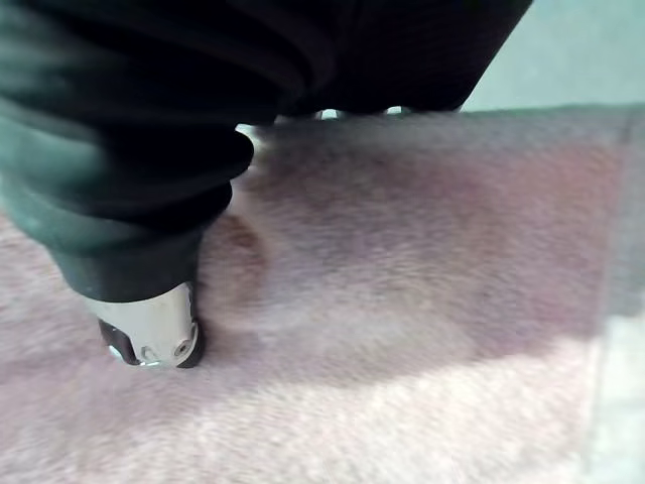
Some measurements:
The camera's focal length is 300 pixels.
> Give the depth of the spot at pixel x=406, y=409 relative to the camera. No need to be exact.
Roughly 10 cm from the viewpoint.
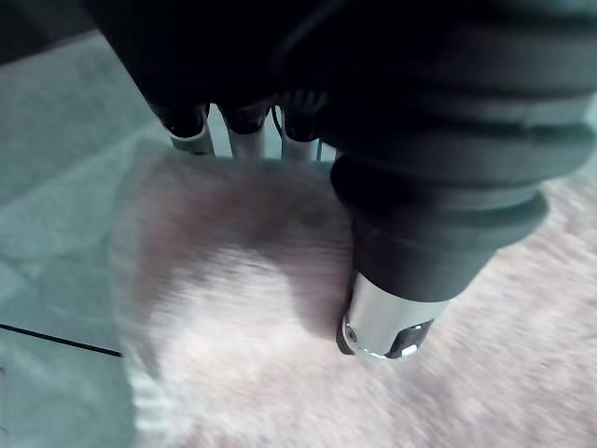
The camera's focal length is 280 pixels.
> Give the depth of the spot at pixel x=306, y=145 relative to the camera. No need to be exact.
Roughly 14 cm from the viewpoint.
